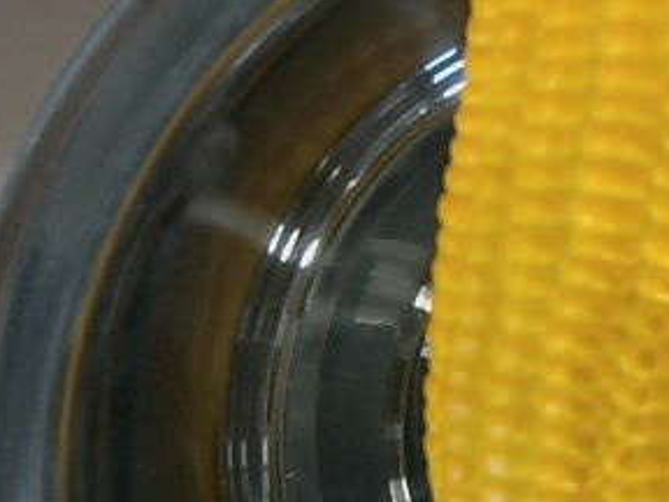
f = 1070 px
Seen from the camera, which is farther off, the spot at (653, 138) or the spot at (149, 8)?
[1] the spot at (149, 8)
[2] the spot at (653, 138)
1

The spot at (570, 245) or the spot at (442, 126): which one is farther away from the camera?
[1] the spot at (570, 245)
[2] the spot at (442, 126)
2

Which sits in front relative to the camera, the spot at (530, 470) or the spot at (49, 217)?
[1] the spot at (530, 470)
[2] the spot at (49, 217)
1

